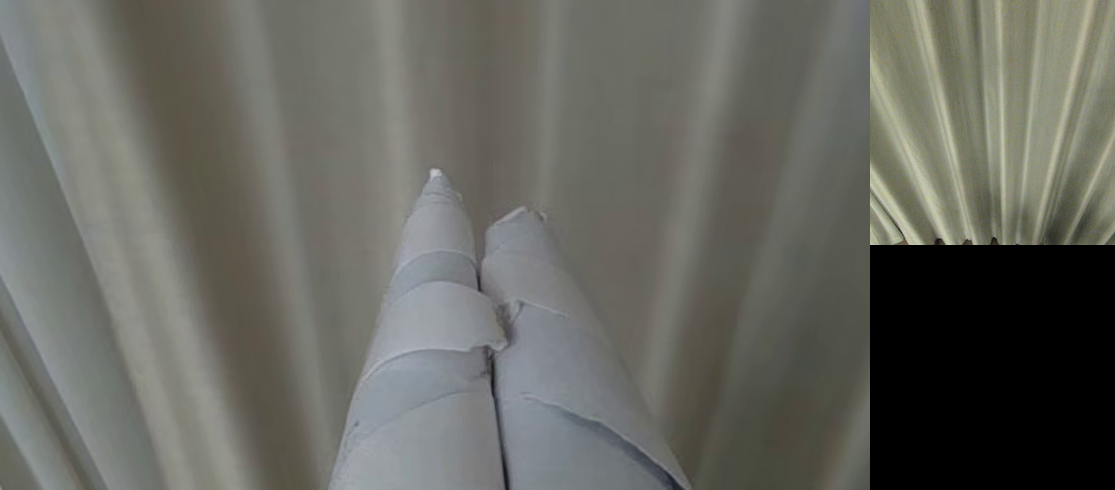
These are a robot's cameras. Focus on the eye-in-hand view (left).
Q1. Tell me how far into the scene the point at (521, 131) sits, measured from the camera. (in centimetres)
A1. About 65.6 centimetres

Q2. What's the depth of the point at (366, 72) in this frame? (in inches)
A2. About 25.5 inches

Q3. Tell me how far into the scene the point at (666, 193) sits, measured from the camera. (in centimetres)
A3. About 69.4 centimetres

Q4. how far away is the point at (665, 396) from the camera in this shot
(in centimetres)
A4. About 85.3 centimetres

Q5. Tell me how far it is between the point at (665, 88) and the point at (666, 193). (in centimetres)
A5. About 9.3 centimetres

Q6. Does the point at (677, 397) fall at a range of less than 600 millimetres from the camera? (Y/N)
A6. N

